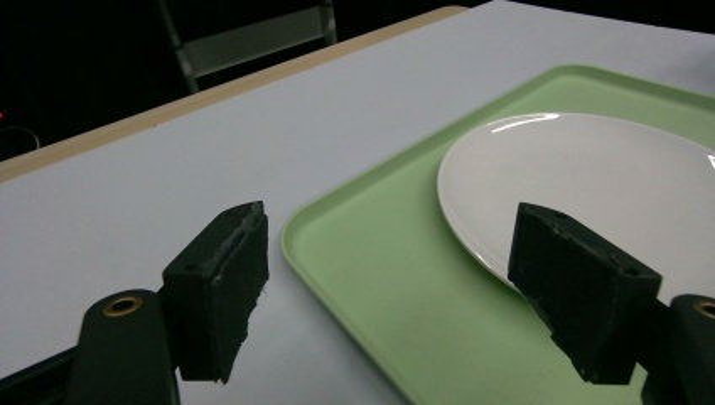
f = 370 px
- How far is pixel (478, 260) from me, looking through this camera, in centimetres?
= 22.7
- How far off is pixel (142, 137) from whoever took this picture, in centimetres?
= 37.7
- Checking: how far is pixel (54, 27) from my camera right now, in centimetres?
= 127.9
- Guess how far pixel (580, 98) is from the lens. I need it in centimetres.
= 36.2
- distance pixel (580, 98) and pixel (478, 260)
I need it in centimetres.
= 24.3
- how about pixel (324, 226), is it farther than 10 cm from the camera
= Yes
